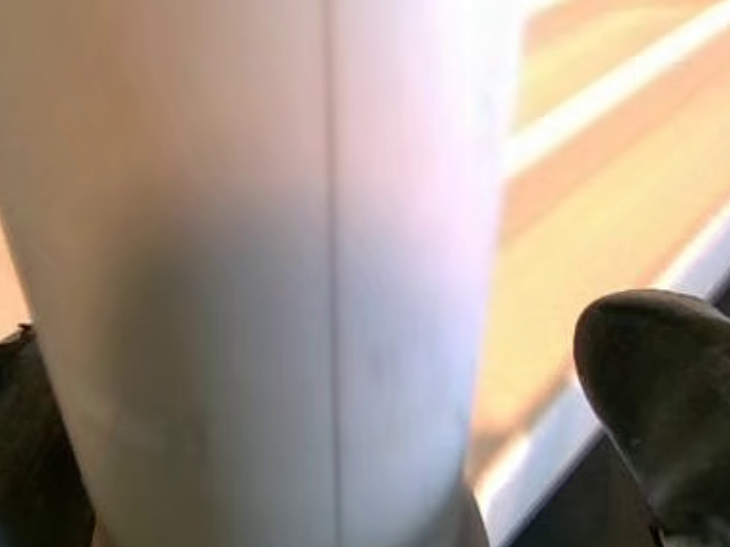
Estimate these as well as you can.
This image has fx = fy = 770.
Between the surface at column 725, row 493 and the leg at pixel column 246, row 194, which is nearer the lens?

The leg at pixel column 246, row 194

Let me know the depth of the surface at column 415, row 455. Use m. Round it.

0.07 metres

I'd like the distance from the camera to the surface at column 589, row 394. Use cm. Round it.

9 centimetres

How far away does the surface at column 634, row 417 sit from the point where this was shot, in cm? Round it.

9 centimetres

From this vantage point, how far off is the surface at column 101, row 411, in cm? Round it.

6 centimetres

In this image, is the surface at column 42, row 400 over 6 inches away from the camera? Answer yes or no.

No

